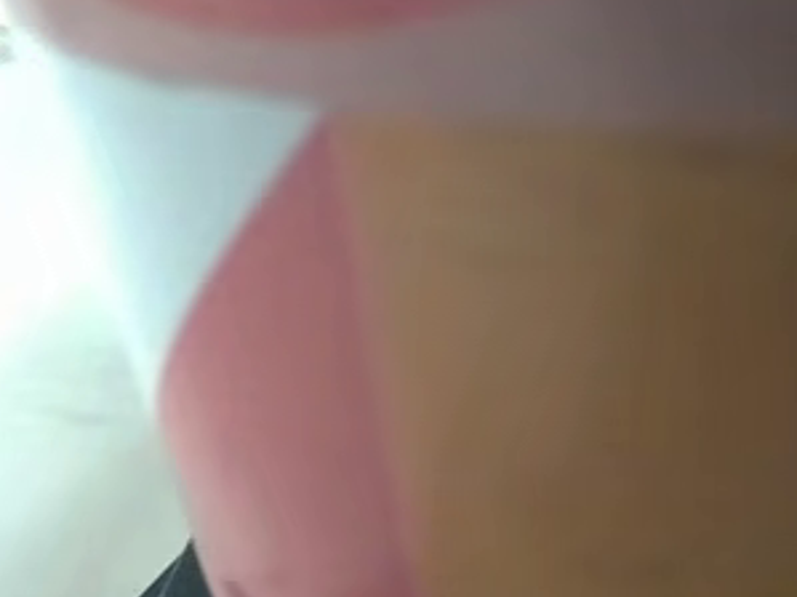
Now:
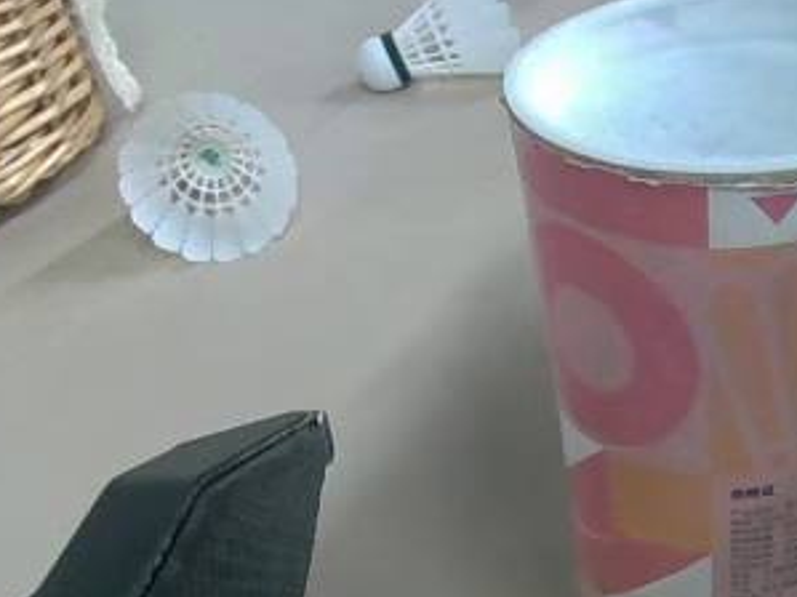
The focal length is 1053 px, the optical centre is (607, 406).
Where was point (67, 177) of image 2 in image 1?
out of view
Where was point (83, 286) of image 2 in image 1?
out of view
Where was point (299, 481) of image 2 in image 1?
on the gripper
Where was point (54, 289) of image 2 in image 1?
out of view
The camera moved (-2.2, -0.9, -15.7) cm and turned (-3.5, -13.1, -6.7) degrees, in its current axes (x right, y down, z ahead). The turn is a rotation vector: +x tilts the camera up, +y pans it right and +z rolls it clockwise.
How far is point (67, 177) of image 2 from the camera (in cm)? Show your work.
Match in image 1: out of view, so can't triangulate
Depth by eye ≈ 45.7 cm
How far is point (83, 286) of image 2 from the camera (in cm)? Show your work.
Match in image 1: out of view, so can't triangulate
Depth by eye ≈ 39.0 cm
